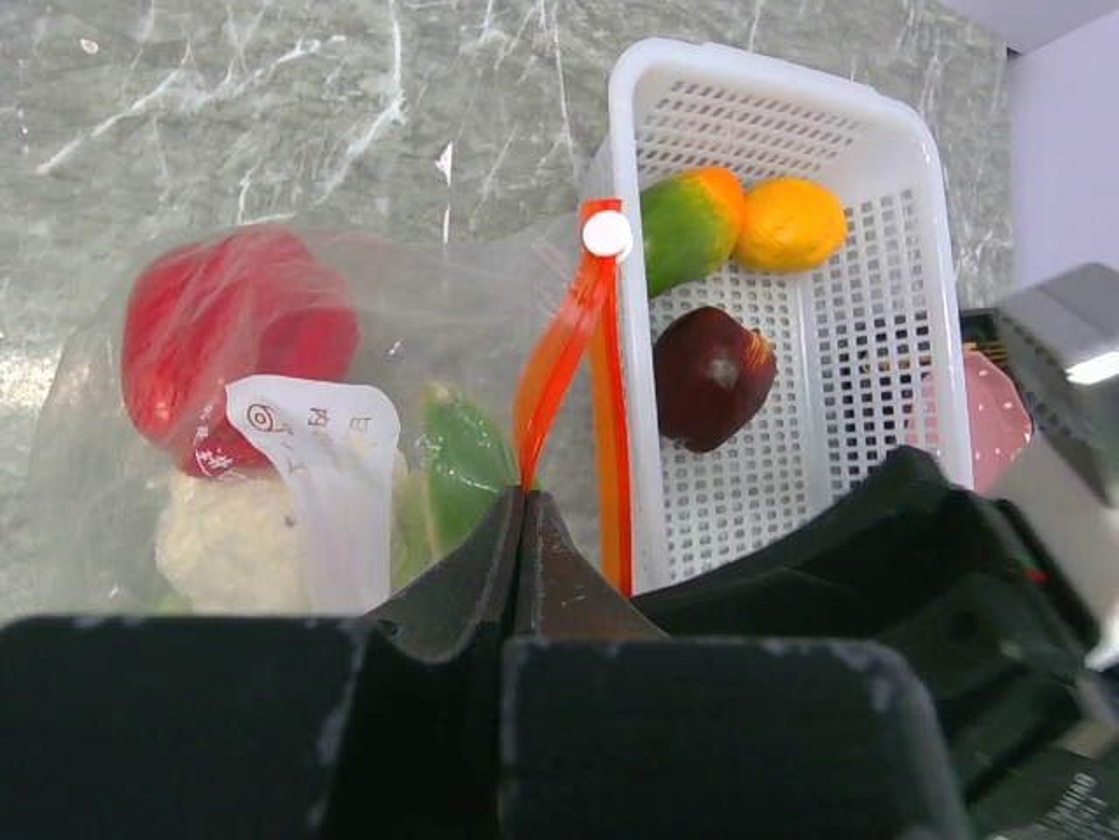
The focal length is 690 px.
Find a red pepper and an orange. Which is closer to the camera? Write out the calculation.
Red pepper: pixel (228, 310), depth ~ 30.9 cm
Orange: pixel (794, 228), depth ~ 44.9 cm
Compare the depths: 30.9 < 44.9
Closer to the camera: red pepper
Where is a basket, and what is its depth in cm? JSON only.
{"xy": [861, 328], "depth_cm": 49.8}
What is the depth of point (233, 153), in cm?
34.7
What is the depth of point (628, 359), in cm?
33.2
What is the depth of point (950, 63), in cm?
65.7
